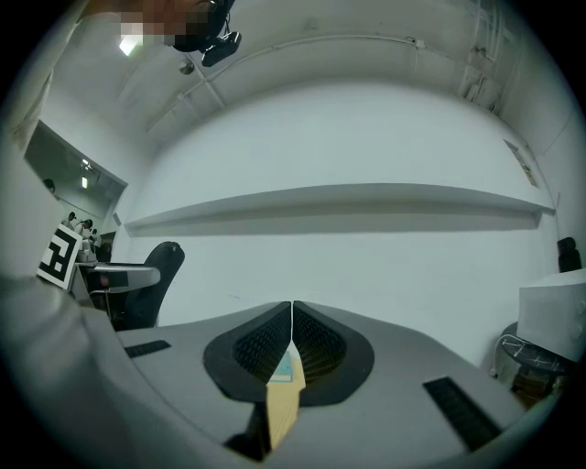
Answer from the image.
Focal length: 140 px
Between pixel [179, 264] and pixel [380, 126], the object deeper in the scene is pixel [380, 126].
Measured in 3D, the distance from pixel [217, 288] to pixel [380, 126] is 1.32 m.
Pixel [287, 262] has a depth from the camera of 0.65 m.
Going straight from pixel [299, 120] to pixel [335, 291] covers 1.04 m.
Pixel [258, 168] has a depth from the camera of 0.69 m.
The difference in camera distance, pixel [217, 288] minus pixel [335, 291], is 0.15 m.
The straight-line distance between pixel [287, 262] and pixel [258, 168] is 0.52 m.
